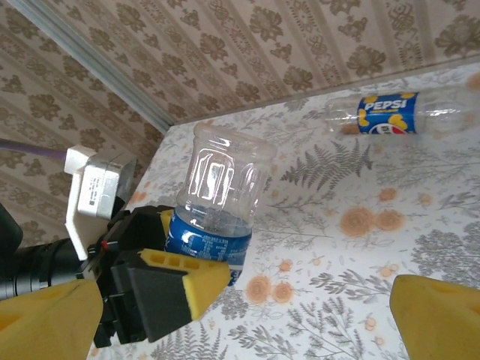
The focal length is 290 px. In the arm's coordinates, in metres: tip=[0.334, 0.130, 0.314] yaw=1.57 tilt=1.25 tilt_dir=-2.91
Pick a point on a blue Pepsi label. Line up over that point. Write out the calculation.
Blue Pepsi label: pixel (390, 114)
Where the gripper would land: below the image
Gap right in the image ~ 0.090 m
Gap up in the image ~ 0.297 m
Image right, in the arm's axes = (cos(yaw), sin(yaw)) = (cos(1.57), sin(1.57)) = (0.001, 1.000)
Image up, in the arm's axes = (-sin(yaw), cos(yaw)) = (-1.000, 0.001)
Move = gap right * image right + gap up * image up = 0.090 * (0.001, 1.000) + 0.297 * (-1.000, 0.001) = (-0.297, 0.090) m
Goal = tip + move = (0.334, 0.130) + (-0.297, 0.090) = (0.037, 0.220) m
Length of the move = sqrt((-0.297)**2 + 0.090**2) = 0.310 m
Lined up to begin with (within 0.02 m)? 0.310 >= 0.02, so no
